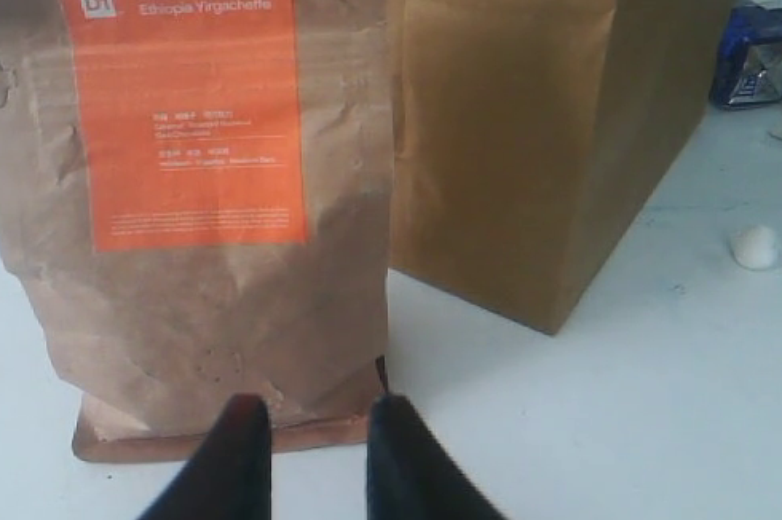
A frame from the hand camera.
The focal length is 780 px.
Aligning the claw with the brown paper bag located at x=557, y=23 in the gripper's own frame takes 7.7 centimeters right and 4.9 centimeters up.
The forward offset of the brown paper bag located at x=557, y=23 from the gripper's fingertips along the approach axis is 16.0 centimeters.
